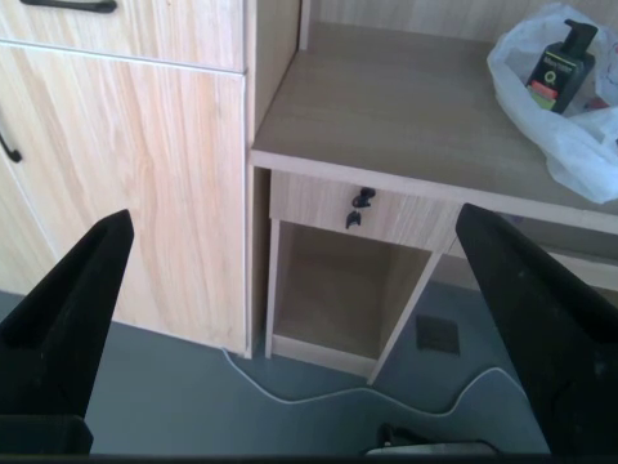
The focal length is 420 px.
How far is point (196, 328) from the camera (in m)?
1.01
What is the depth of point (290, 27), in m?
0.69
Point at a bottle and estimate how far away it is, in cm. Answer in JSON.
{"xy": [564, 66], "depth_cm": 60.5}
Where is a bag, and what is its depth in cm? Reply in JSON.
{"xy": [601, 143], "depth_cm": 52.1}
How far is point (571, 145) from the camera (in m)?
0.55
